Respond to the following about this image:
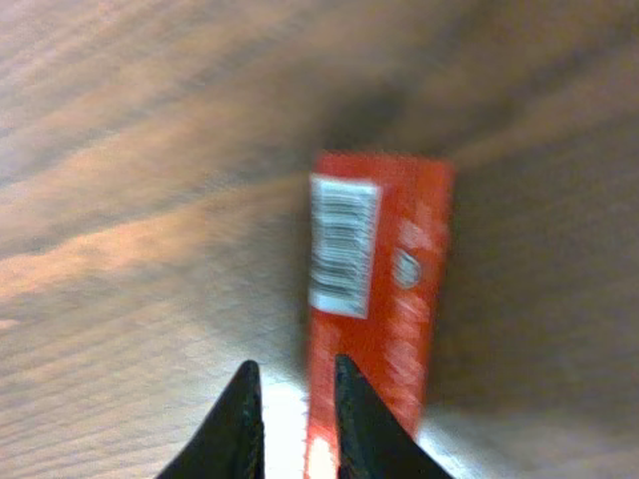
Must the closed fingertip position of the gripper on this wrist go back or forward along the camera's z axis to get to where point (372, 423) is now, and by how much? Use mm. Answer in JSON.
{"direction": "back", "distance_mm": 29}

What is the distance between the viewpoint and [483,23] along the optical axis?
0.362 feet

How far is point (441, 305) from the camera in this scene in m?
0.11

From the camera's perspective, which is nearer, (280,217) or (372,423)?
(372,423)

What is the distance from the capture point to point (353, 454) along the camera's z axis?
0.212ft

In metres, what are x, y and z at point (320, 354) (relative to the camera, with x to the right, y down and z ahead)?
(0.000, 0.029, 0.109)

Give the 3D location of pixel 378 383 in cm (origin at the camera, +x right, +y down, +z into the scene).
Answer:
(1.4, 3.5, 10.5)

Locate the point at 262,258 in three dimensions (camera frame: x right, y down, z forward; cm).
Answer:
(-1.6, 0.5, 12.2)

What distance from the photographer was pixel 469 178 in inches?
4.39

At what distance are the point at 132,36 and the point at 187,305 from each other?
0.09 meters

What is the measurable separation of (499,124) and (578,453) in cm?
8.2

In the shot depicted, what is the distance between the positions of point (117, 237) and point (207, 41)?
65 millimetres

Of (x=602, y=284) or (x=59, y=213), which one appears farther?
(x=59, y=213)

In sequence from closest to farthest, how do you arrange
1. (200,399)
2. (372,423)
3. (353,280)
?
(372,423)
(353,280)
(200,399)

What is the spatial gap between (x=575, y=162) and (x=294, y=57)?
7.6 cm

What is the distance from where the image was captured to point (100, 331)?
13.2cm

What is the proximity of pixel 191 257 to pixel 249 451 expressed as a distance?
6.9 cm

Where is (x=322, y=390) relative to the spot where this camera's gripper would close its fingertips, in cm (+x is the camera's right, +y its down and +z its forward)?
(0.8, 0.4, 1.6)

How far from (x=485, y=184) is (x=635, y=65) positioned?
0.137ft

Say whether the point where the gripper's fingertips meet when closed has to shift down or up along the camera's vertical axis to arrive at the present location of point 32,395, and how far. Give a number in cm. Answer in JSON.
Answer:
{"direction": "down", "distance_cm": 1.8}

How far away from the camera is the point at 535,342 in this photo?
10.9 centimetres

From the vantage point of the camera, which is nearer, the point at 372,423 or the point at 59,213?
the point at 372,423

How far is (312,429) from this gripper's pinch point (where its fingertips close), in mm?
25

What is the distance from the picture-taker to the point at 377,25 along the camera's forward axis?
0.378 ft

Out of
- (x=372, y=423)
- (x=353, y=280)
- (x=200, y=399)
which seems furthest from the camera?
(x=200, y=399)

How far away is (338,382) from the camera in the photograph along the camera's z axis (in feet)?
0.27

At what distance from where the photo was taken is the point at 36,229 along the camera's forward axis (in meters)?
0.14
